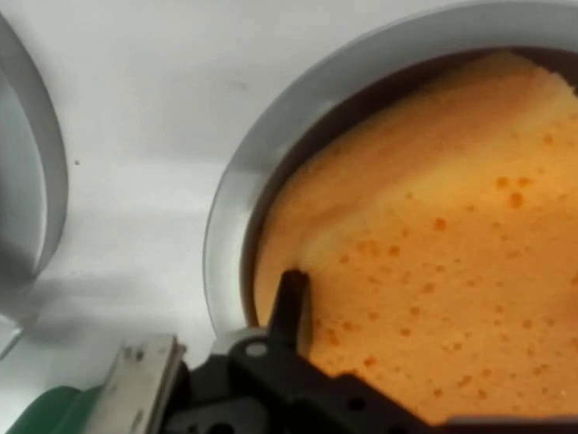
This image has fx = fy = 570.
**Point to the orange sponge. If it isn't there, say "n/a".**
(484, 217)

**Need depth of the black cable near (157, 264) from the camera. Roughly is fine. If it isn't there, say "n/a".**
n/a

